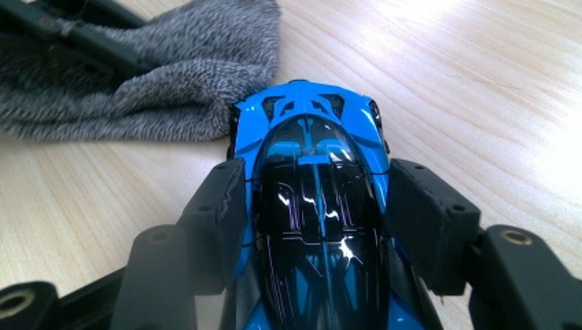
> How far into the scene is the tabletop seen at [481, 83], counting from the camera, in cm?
Approximately 17.4 cm
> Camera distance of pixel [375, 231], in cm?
Approximately 8.2 cm
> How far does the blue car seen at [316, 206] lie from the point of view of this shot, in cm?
Approximately 8.1 cm
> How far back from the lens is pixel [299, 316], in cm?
Approximately 7.3 cm
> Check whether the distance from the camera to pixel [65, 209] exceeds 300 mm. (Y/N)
N
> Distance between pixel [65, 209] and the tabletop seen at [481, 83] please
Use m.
Approximately 0.228 m
